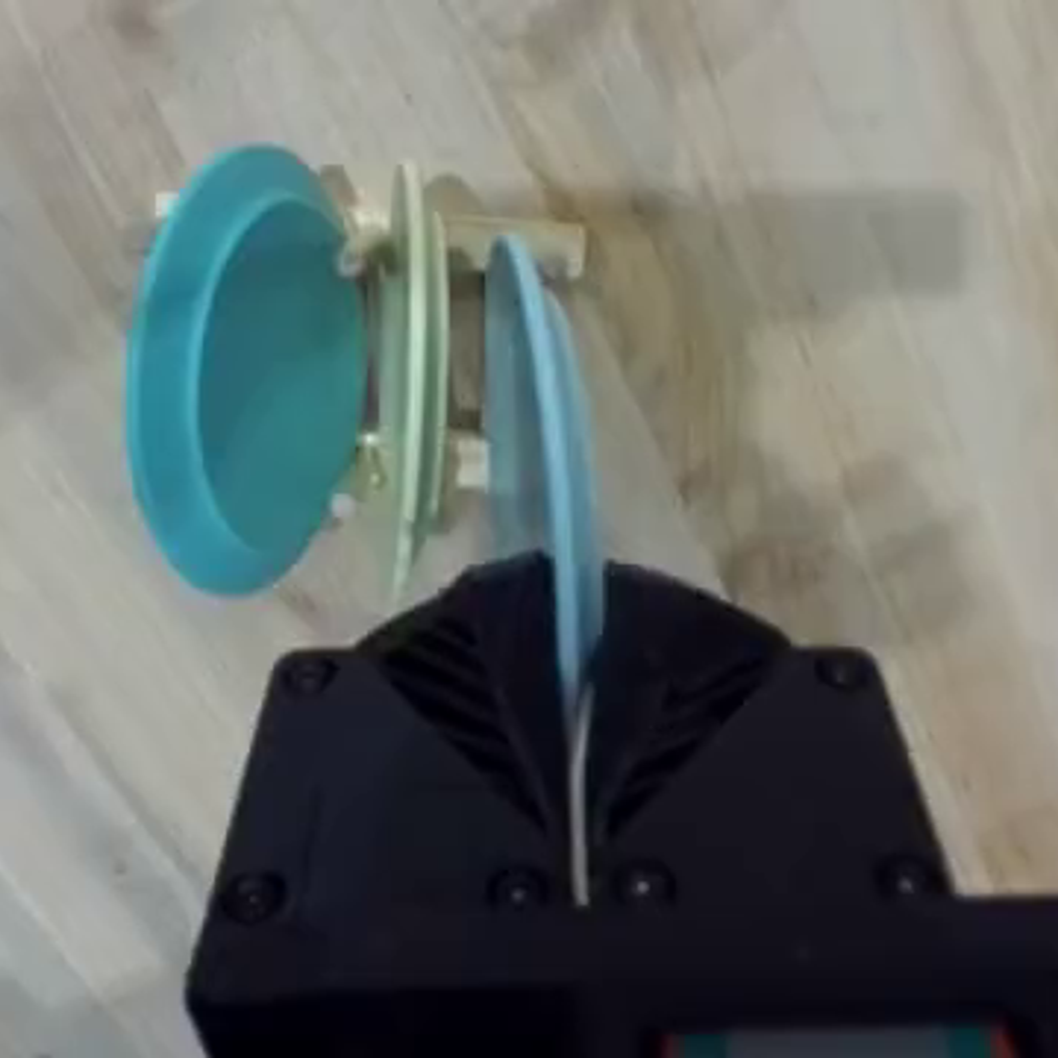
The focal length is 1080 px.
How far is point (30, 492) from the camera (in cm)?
34.8
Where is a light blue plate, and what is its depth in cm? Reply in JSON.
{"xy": [245, 383], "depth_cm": 25.4}
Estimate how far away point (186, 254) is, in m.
0.233
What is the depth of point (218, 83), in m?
0.316
